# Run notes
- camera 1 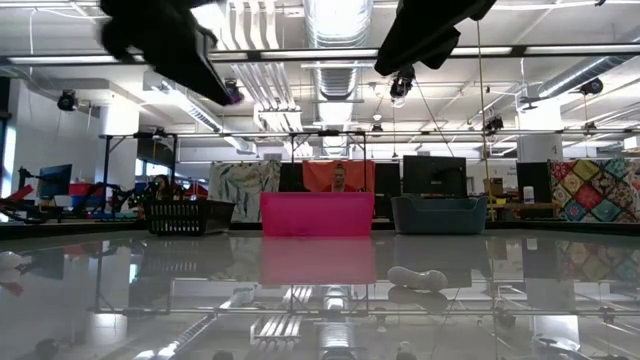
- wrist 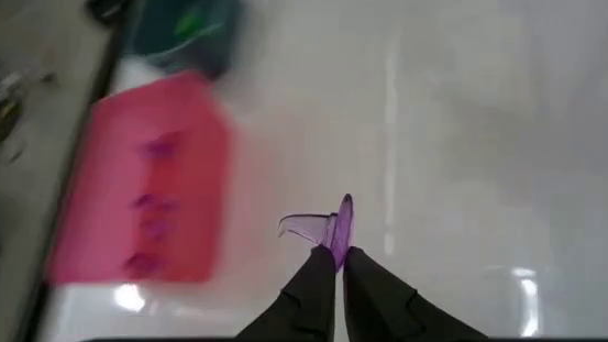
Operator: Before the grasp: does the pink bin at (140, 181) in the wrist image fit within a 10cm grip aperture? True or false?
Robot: false
